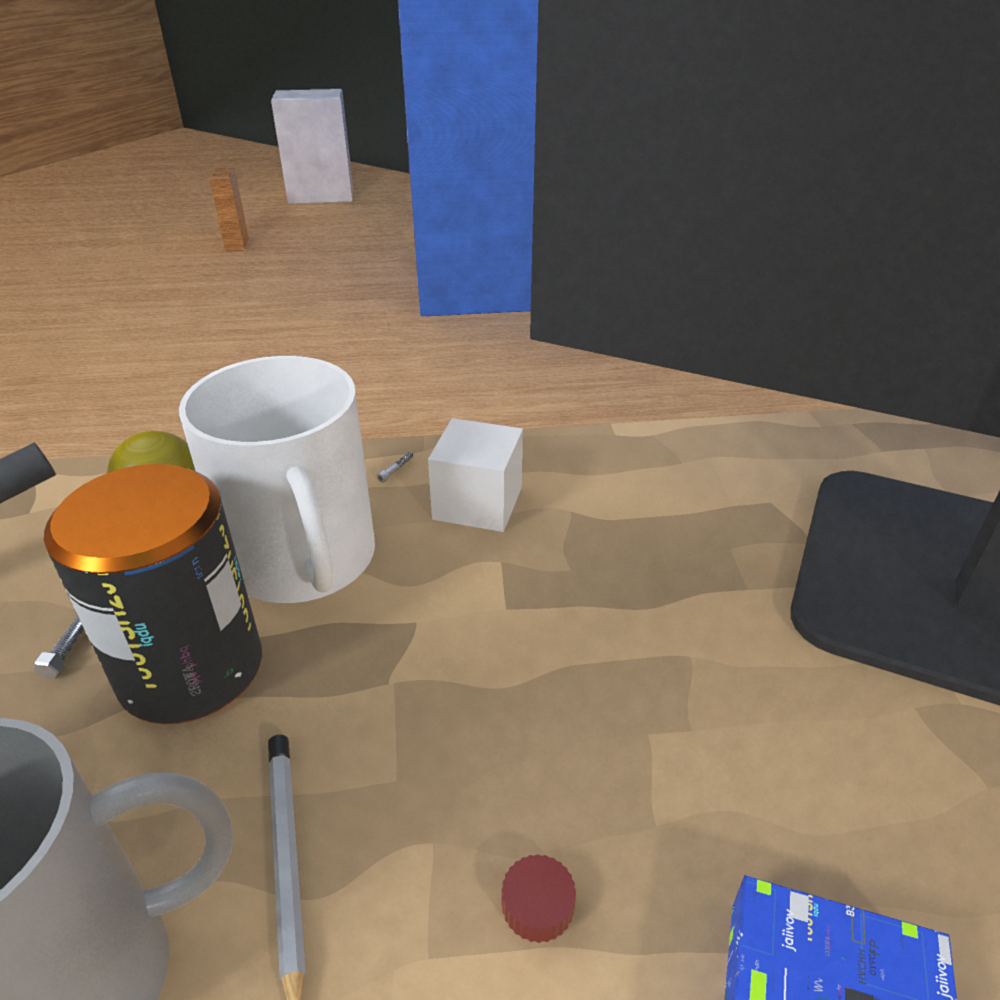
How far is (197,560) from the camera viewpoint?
0.35m

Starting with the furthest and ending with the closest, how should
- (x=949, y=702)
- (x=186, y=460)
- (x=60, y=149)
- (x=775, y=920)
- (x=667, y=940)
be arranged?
1. (x=60, y=149)
2. (x=186, y=460)
3. (x=949, y=702)
4. (x=667, y=940)
5. (x=775, y=920)

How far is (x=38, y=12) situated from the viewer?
3166mm

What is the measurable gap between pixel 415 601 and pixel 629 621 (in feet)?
0.40

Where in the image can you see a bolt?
(393, 467)

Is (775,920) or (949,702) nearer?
(775,920)

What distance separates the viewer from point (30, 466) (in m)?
0.45

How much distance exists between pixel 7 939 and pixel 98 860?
0.110 feet

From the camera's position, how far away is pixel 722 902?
327 mm

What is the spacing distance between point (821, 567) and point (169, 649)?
35.5 cm

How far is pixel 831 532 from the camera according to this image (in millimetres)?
493

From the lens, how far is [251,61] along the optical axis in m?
3.42

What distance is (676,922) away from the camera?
320 mm

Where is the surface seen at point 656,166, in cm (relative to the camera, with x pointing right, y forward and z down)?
(7.8, 40.1, -16.7)

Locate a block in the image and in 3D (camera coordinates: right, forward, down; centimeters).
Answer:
(476, 474), at (-1.4, 48.6, -1.6)

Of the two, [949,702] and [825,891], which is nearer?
[825,891]

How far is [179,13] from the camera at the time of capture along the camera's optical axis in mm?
3499

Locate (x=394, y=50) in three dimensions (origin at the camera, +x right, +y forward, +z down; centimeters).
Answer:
(-39.9, 302.1, -169.9)

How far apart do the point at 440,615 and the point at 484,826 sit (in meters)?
0.13
